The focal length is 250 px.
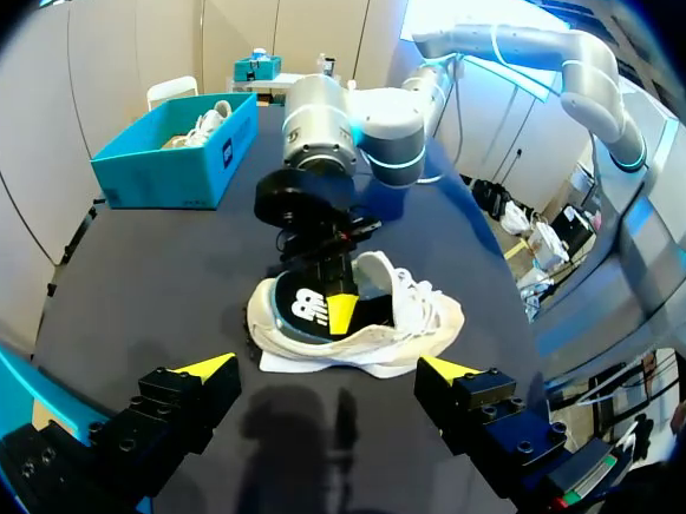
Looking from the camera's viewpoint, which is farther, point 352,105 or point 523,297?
point 523,297

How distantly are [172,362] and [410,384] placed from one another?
0.321 metres

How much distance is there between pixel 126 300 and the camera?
0.282 m

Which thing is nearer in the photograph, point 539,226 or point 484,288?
point 484,288

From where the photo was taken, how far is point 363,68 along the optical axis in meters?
1.668

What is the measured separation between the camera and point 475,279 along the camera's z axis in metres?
0.444

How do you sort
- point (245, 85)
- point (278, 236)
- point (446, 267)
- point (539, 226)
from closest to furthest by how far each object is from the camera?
1. point (278, 236)
2. point (446, 267)
3. point (245, 85)
4. point (539, 226)

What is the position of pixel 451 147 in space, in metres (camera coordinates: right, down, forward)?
(1.042, -1.038, 2.057)

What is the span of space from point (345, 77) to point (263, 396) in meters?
2.273

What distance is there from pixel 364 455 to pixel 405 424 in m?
0.067

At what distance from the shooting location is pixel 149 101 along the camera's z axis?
4.138ft

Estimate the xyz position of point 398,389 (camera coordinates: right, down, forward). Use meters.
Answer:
(0.076, 0.175, 0.293)

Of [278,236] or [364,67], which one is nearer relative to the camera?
[278,236]

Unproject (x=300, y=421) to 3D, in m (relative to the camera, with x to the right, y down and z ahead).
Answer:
(-0.048, 0.195, 0.247)

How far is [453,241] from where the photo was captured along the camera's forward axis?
1.648 ft

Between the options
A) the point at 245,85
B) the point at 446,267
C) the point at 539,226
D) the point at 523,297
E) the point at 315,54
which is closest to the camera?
the point at 446,267

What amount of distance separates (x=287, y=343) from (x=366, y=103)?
315mm

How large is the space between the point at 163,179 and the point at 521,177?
2902 millimetres

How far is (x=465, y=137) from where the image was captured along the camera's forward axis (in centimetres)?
194.5

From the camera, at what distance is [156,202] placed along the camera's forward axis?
39.8 cm

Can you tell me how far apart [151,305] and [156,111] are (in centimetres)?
57.6

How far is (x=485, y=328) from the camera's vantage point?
0.377m

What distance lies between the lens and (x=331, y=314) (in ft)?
0.761
